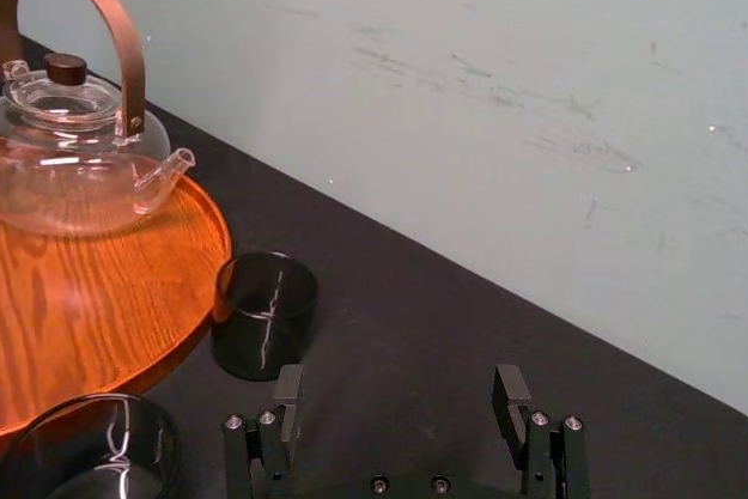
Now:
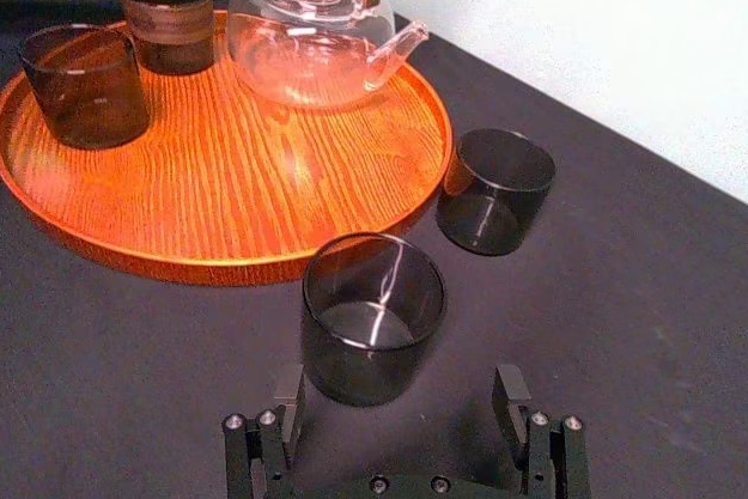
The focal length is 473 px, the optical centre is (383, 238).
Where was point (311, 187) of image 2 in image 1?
[62, 330]
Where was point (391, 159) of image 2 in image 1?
[166, 286]
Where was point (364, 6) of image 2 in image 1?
[124, 135]
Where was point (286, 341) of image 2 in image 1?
out of view
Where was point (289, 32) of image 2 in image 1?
[41, 162]
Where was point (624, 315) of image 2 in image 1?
[399, 422]
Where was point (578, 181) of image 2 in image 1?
[363, 287]
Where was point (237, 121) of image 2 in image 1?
out of view
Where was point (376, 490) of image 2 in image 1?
on the gripper
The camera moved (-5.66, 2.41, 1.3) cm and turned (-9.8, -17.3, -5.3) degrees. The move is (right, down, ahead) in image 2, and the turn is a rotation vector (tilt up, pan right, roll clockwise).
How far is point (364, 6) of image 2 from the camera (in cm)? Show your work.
In image 1: (124, 135)
Lens distortion: small
With the camera's turn undone = (124, 135) rotated by (9.8, 17.3, 5.3) degrees = (292, 45)
Disparity in x = 292 - 364 = -72 px
Pixels from centre = 292 - 383 = -91 px
Depth = (focal length · move right - pixels from centre · move ahead) / disparity = (473 · (-5.66) - (-91) · 1.3) / (-72) = (-2677.18 - (-118.3)) / (-72) = -2558.88 / (-72) = 35.5 cm
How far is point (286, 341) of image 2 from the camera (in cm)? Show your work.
In image 1: out of view, so can't triangulate
Depth ≈ 24.9 cm
